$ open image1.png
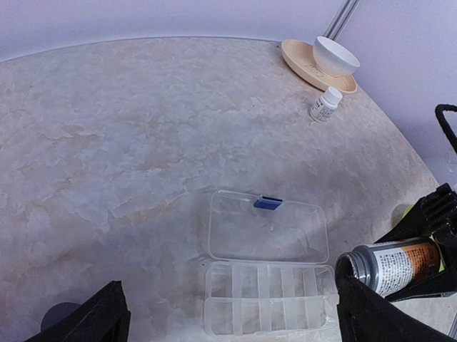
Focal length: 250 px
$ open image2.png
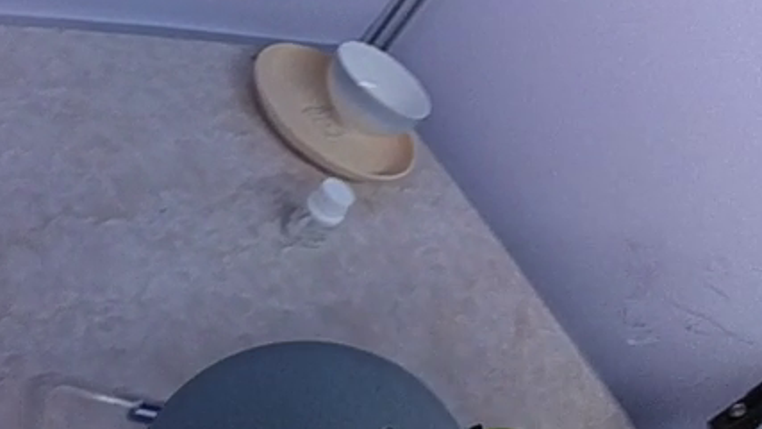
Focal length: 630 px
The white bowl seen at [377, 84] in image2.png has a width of 4.5 in.
